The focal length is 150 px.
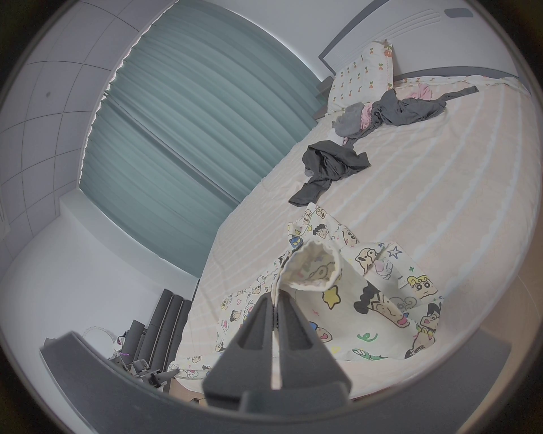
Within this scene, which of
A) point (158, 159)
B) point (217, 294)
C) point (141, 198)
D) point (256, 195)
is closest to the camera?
point (217, 294)

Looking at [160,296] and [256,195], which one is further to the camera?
[160,296]

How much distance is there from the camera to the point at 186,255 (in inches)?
84.55

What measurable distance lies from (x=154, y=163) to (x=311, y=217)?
195.8 cm

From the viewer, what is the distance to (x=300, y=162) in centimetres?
85.7

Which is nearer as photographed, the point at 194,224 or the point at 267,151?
the point at 267,151

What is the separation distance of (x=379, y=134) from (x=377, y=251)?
46.5 centimetres

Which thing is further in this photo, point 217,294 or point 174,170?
point 174,170

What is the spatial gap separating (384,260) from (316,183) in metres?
0.378

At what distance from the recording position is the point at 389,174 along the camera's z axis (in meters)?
0.304

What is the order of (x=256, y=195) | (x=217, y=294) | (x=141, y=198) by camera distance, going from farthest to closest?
(x=141, y=198), (x=256, y=195), (x=217, y=294)

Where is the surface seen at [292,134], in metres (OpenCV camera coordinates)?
(0.235, -0.899, 1.465)

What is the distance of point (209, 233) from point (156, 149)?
4.235ft

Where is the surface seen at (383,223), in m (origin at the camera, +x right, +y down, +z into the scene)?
(0.232, 0.014, 0.259)

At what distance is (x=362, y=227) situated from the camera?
0.972 feet

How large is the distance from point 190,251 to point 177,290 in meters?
0.679

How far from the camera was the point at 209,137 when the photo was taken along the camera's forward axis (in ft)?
4.544

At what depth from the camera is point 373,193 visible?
0.320 metres

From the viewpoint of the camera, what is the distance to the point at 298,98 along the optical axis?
130.1 centimetres

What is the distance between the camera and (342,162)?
16.73 inches

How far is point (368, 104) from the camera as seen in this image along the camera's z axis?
1.501 feet

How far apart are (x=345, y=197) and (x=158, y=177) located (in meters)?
2.031

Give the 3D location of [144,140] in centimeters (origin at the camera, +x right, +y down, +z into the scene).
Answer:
(-151.7, -91.8, 128.0)
